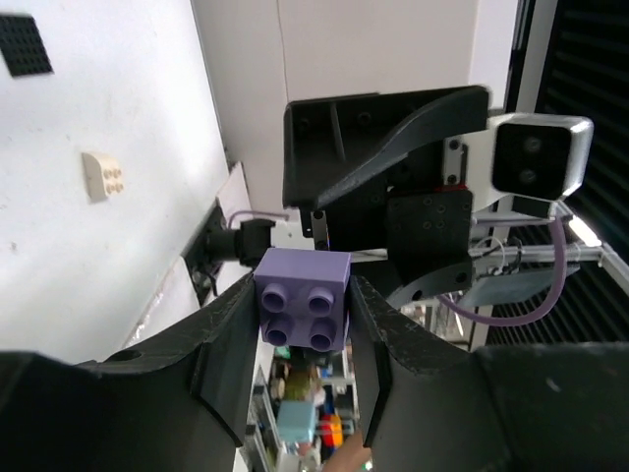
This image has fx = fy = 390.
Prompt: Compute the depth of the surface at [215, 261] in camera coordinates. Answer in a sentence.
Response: From the viewpoint of this photo, the surface at [215, 261] is 730 millimeters away.

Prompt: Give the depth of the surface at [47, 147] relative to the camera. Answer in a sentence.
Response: Along the camera's viewing axis, the surface at [47, 147] is 359 millimeters out.

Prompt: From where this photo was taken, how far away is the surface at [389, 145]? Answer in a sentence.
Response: The z-distance from the camera to the surface at [389, 145] is 159 millimeters.

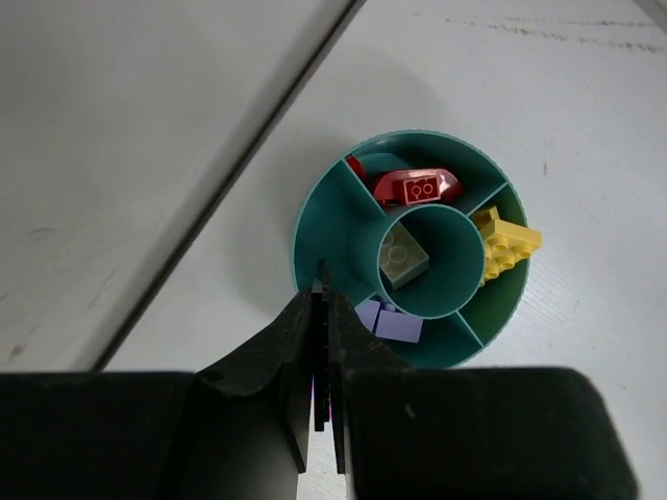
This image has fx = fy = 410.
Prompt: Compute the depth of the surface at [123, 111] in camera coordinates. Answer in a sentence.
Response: From the viewpoint of this photo, the surface at [123, 111] is 298 millimeters away.

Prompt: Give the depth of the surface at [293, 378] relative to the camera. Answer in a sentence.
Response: Along the camera's viewing axis, the surface at [293, 378] is 81 millimeters out.

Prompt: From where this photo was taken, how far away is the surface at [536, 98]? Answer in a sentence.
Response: The z-distance from the camera to the surface at [536, 98] is 344 millimeters.

